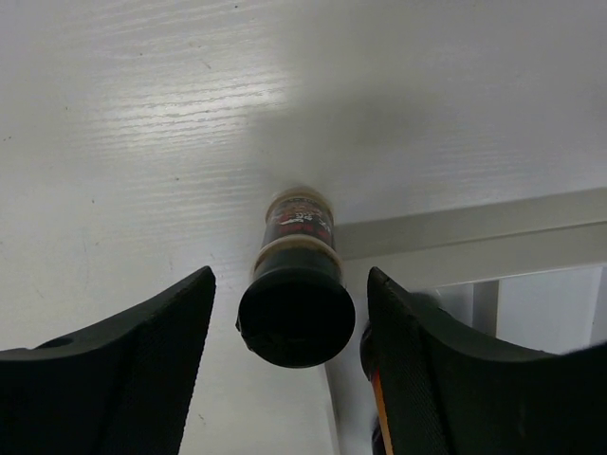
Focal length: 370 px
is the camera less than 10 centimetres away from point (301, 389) no
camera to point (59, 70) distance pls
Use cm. The camera is 19.3 centimetres from point (59, 70).
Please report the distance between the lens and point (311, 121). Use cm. About 20.2 centimetres from the camera.
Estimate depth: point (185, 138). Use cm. Around 20.6 centimetres.
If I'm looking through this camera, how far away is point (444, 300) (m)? 0.239 metres or so.
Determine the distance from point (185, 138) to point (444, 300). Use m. About 0.186 metres.
